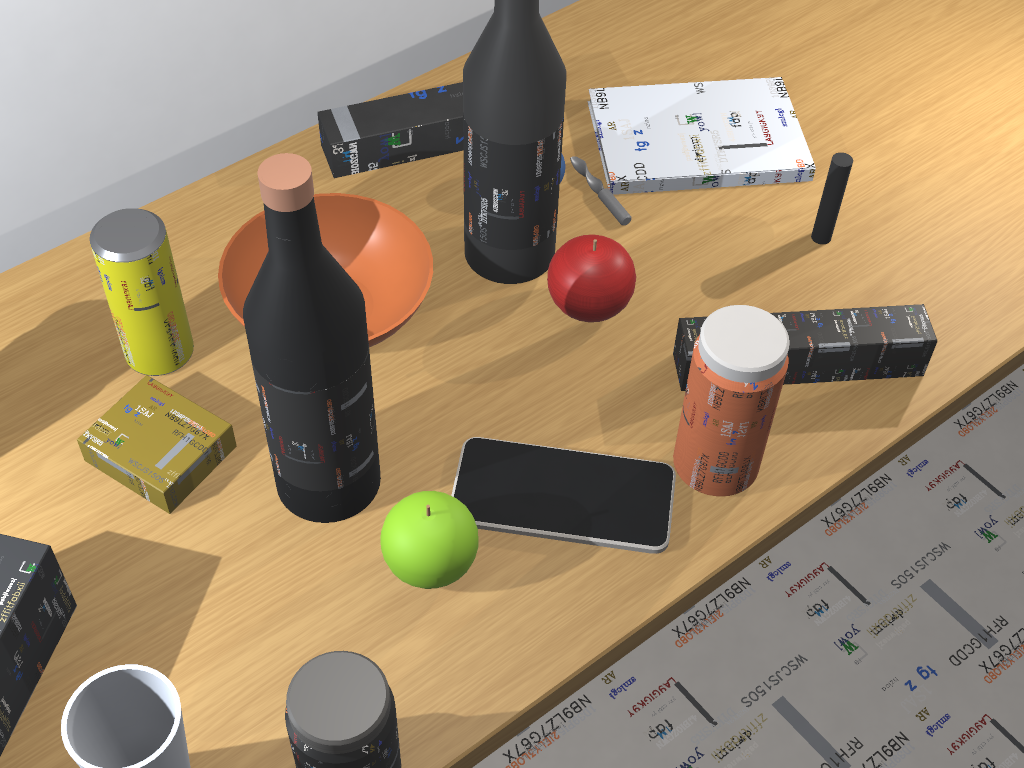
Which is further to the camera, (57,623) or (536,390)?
(536,390)

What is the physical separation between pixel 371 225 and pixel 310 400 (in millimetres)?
291

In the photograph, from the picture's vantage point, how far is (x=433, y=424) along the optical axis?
3.424 feet

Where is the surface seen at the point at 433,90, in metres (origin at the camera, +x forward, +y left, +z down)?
(1.225, 0.069, -0.259)

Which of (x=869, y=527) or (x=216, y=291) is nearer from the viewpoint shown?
(x=216, y=291)

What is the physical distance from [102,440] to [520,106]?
383 millimetres

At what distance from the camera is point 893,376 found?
1.079 meters

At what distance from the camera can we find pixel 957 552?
177.9 cm

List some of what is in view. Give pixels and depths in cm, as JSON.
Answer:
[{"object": "box", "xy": [157, 443], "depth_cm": 99.3}]

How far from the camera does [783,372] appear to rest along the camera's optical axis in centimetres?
91.7

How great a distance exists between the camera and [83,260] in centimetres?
114.2

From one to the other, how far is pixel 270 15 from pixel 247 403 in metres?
0.529

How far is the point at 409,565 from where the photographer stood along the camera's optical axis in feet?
3.004

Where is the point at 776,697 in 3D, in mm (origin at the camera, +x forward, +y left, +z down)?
(1647, -314, 373)

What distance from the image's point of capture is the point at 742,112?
1.253 m

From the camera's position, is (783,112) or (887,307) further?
(783,112)

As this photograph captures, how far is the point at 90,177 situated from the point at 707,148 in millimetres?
620

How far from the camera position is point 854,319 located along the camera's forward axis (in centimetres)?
106.0
